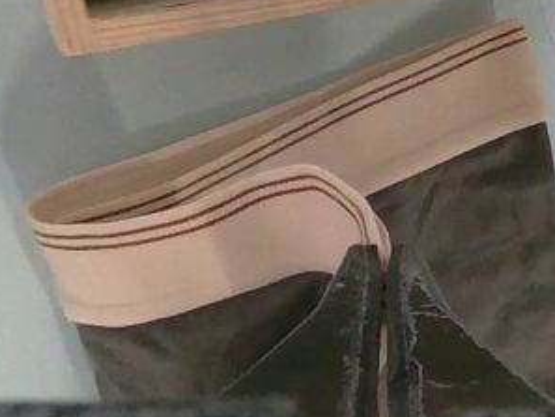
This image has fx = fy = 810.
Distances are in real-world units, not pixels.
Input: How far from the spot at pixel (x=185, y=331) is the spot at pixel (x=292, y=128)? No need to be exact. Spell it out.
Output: Six centimetres.
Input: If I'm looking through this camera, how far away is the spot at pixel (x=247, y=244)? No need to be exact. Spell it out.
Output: Twenty-two centimetres.
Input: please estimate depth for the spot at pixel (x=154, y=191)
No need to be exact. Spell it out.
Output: Twenty-two centimetres.
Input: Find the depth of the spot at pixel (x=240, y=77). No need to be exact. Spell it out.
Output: Twenty-four centimetres.
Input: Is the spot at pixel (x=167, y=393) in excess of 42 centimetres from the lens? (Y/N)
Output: N.
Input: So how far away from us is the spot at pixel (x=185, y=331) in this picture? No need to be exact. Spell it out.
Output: Twenty-three centimetres.
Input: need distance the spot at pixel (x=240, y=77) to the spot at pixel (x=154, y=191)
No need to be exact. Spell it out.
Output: Five centimetres.
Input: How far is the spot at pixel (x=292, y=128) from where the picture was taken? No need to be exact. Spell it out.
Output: Twenty-three centimetres.
